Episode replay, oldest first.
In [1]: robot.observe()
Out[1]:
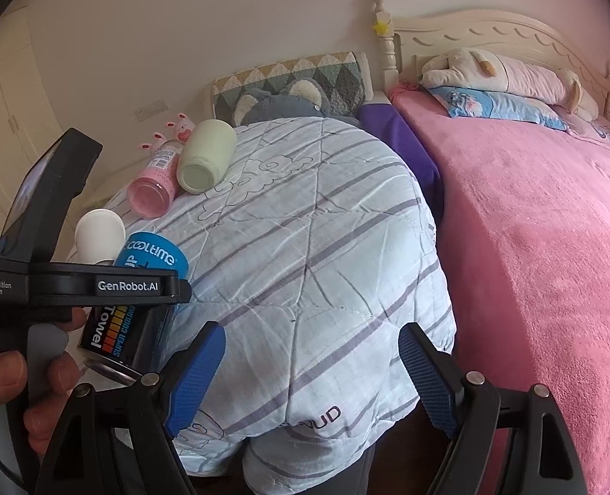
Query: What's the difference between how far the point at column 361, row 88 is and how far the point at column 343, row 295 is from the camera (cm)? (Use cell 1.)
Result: 74.7
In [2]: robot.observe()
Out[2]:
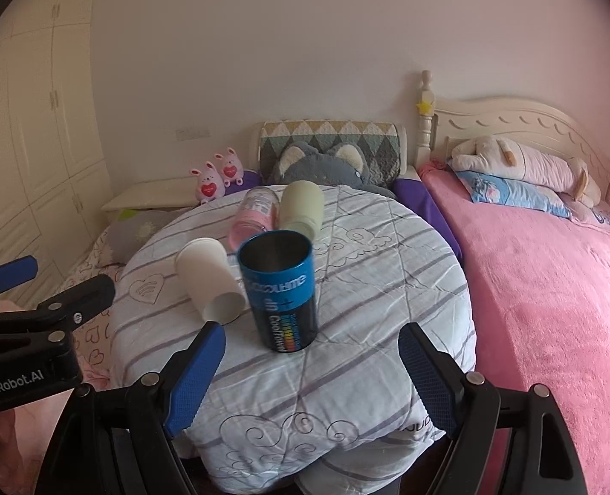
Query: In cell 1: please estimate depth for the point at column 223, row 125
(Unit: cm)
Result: 35.3
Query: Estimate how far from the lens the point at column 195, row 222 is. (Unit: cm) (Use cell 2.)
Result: 50.4
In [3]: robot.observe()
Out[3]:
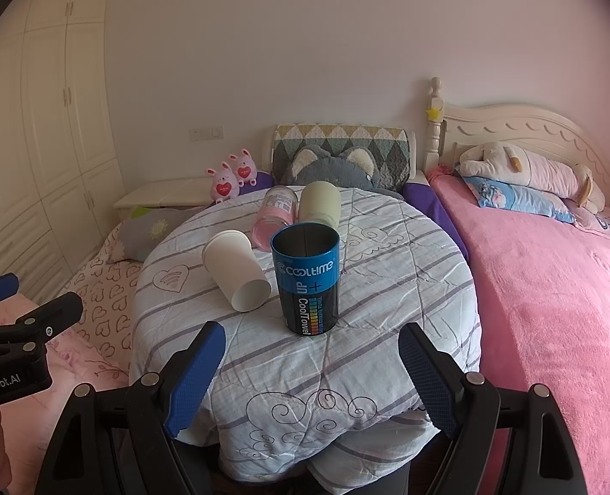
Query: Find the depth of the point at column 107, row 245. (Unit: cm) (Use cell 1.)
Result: 22.2
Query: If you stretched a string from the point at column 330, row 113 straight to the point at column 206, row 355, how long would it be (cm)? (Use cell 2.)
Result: 137.8
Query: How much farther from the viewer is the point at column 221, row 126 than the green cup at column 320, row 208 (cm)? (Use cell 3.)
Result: 100.9
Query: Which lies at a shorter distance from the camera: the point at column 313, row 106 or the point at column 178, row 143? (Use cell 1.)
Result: point at column 178, row 143
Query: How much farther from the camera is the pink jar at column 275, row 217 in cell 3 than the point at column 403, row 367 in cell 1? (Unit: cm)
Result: 19.1
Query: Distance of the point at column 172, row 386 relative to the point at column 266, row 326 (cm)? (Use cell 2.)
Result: 16.8
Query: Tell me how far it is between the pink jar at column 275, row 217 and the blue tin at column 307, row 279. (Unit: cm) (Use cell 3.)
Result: 18.8
